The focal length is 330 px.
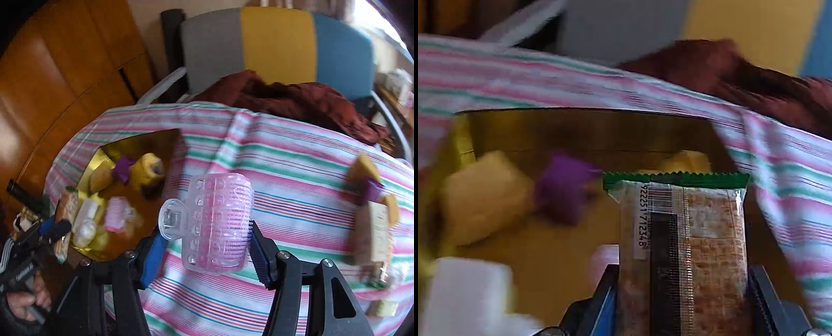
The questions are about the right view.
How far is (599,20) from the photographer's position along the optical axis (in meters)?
0.959

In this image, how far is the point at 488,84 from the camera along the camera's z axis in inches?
17.84

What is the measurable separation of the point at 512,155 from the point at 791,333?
1.067 ft

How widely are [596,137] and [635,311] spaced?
0.895 ft

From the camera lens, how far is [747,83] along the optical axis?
24.66 inches

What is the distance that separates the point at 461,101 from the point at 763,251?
0.411 meters

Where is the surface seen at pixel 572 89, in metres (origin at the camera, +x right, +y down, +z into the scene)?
(-0.077, -0.113, 0.466)

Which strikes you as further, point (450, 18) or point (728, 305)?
point (450, 18)

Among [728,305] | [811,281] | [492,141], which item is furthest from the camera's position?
[492,141]

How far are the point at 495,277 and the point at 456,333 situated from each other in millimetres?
52

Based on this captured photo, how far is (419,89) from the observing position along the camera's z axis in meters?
0.426

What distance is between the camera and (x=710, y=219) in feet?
0.378

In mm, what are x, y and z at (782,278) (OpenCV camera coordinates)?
(118, 85, 222)

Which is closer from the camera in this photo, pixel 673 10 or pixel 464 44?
pixel 464 44

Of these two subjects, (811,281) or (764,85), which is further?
(764,85)

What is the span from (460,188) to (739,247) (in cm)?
23.7

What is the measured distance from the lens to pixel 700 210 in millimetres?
118

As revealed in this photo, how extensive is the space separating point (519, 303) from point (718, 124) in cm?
35.2

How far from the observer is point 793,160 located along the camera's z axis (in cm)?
41.9

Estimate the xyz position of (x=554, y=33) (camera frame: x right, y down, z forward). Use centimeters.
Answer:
(-23.9, -43.2, 99.5)

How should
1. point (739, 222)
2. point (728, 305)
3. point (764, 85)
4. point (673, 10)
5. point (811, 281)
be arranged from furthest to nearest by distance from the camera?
1. point (673, 10)
2. point (764, 85)
3. point (811, 281)
4. point (739, 222)
5. point (728, 305)

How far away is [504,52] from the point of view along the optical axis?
0.539 metres

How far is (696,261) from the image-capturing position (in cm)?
10.5
